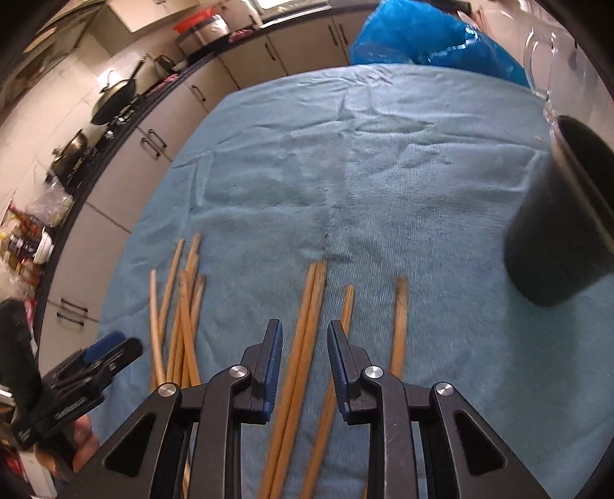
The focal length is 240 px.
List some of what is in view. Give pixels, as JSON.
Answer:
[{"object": "black utensil holder", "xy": [557, 230]}]

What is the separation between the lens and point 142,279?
0.23 meters

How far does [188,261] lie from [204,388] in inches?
6.45

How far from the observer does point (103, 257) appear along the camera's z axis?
668mm

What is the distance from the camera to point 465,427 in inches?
1.88

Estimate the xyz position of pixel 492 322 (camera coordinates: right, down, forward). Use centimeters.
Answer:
(12.0, 3.6, 10.9)

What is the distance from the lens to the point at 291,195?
0.20 meters

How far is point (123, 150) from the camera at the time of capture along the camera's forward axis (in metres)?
0.66

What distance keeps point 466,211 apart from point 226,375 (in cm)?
18.3

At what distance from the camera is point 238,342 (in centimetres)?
16.1

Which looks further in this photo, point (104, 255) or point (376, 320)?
point (104, 255)

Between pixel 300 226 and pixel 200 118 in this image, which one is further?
pixel 200 118

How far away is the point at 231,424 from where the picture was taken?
0.06 meters

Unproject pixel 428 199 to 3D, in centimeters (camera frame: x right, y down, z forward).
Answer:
(9.6, -5.0, 15.6)

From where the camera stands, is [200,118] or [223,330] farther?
[200,118]

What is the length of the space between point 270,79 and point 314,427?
5.244ft

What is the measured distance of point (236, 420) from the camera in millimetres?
62

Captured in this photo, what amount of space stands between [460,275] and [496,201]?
3.05 inches
